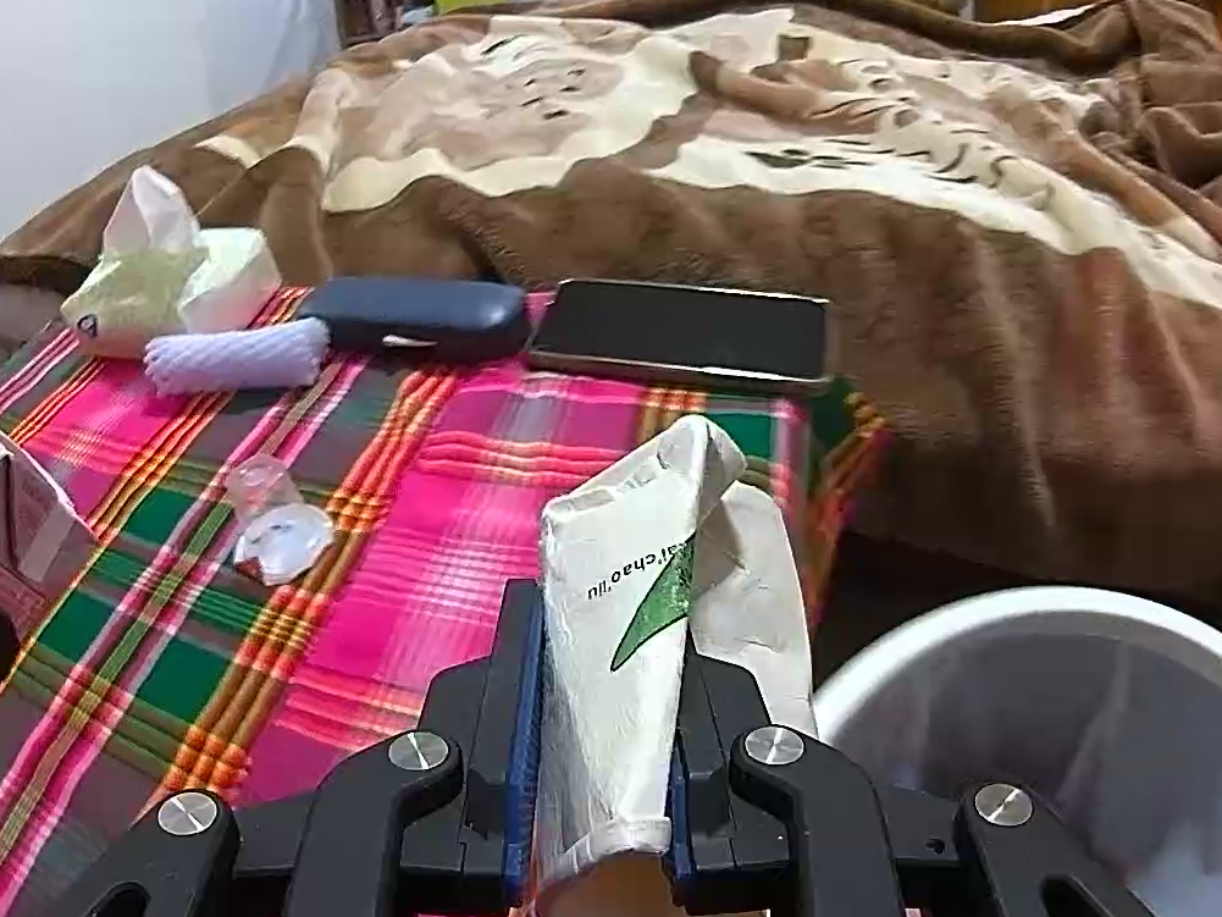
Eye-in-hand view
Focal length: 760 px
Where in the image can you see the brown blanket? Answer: (842, 184)
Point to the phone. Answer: (684, 337)
